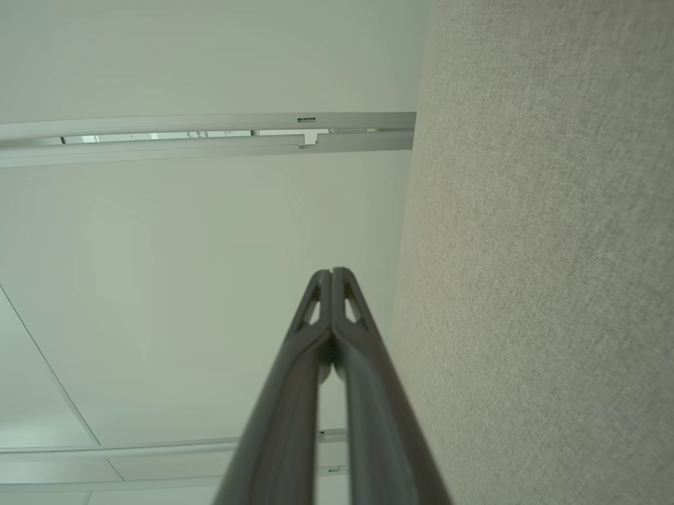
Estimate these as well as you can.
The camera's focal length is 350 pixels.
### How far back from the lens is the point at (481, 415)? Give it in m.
The point at (481, 415) appears at a camera distance of 0.262 meters.

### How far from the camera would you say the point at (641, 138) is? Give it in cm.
The point at (641, 138) has a depth from the camera of 13.4 centimeters.

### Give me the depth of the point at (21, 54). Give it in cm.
Along the camera's viewing axis, the point at (21, 54) is 51.9 centimeters out.

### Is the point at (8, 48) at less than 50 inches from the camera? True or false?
True.

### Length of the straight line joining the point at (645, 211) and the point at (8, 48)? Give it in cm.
The point at (8, 48) lies at a distance from the point at (645, 211) of about 82.3 centimeters.

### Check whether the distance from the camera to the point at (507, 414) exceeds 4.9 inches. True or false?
True.

